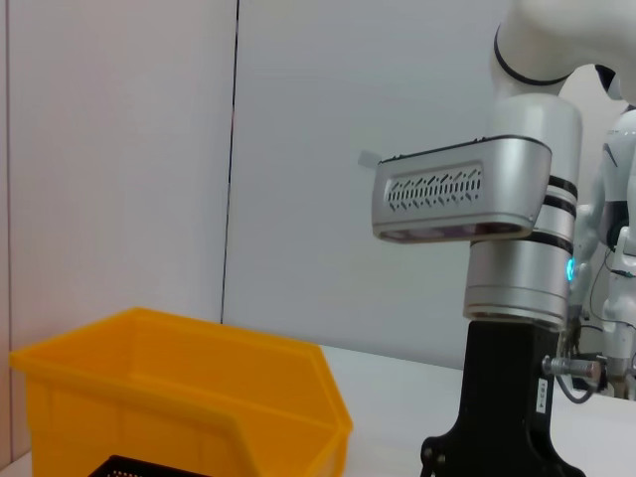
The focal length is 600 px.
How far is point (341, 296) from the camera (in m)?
0.827
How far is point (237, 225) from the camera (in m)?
0.850
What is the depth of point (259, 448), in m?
0.505
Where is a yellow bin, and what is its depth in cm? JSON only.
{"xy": [142, 392], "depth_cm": 38.8}
